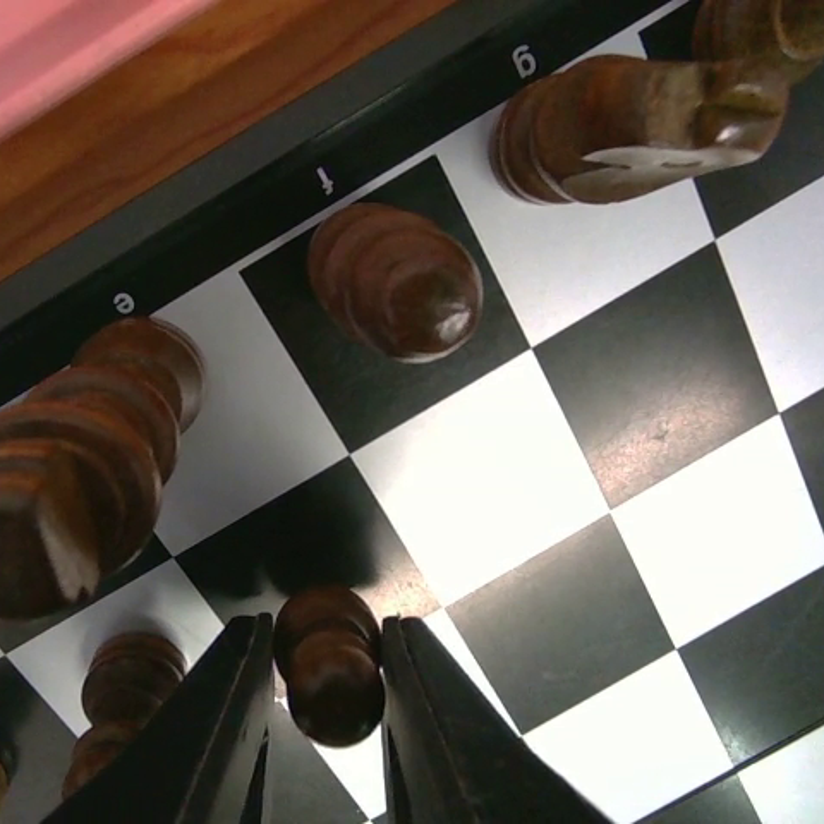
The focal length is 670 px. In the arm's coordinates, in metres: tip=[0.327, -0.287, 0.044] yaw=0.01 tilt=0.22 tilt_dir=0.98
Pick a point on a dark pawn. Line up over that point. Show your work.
Dark pawn: at (332, 661)
Going straight down, the gripper lands at: (329, 657)
Offset right in the picture ≈ -0.002 m
Offset up in the picture ≈ 0.007 m
Picture right, in the arm's axes = (cos(yaw), sin(yaw)) = (cos(0.01), sin(0.01)) = (1.000, 0.010)
Picture up, in the arm's axes = (-sin(yaw), cos(yaw)) = (-0.010, 1.000)
Move = offset right × picture right + offset up × picture up = -0.002 × (1.000, 0.010) + 0.007 × (-0.010, 1.000) = (-0.002, 0.007) m
Goal = tip + move = (0.327, -0.287) + (-0.002, 0.007) = (0.325, -0.280) m
Distance to move = √((-0.002)² + 0.007²) = 0.007 m
Lined up already (within 0.02 m)? 0.007 < 0.02, so yes
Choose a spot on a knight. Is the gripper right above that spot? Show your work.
Knight: at (615, 124)
Going straight down, the gripper lands at: (329, 657)
Offset right in the picture ≈ 0.024 m
Offset up in the picture ≈ 0.068 m
Picture right, in the arm's axes = (cos(yaw), sin(yaw)) = (cos(0.01), sin(0.01)) = (1.000, 0.010)
Picture up, in the arm's axes = (-sin(yaw), cos(yaw)) = (-0.010, 1.000)
Move = offset right × picture right + offset up × picture up = 0.024 × (1.000, 0.010) + 0.068 × (-0.010, 1.000) = (0.023, 0.068) m
Goal = tip + move = (0.327, -0.287) + (0.023, 0.068) = (0.350, -0.219) m
Distance to move = √(0.023² + 0.068²) = 0.072 m
Lined up (within 0.02 m)? 0.072 ≥ 0.02, so no
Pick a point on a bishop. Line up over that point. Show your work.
Bishop: at (395, 280)
Going straight down, the gripper lands at: (329, 657)
Offset right in the picture ≈ 0.002 m
Offset up in the picture ≈ 0.054 m
Picture right, in the arm's axes = (cos(yaw), sin(yaw)) = (cos(0.01), sin(0.01)) = (1.000, 0.010)
Picture up, in the arm's axes = (-sin(yaw), cos(yaw)) = (-0.010, 1.000)
Move = offset right × picture right + offset up × picture up = 0.002 × (1.000, 0.010) + 0.054 × (-0.010, 1.000) = (0.001, 0.054) m
Goal = tip + move = (0.327, -0.287) + (0.001, 0.054) = (0.328, -0.233) m
Distance to move = √(0.001² + 0.054²) = 0.054 m
Lined up already (within 0.02 m)? 0.054 ≥ 0.02, so no
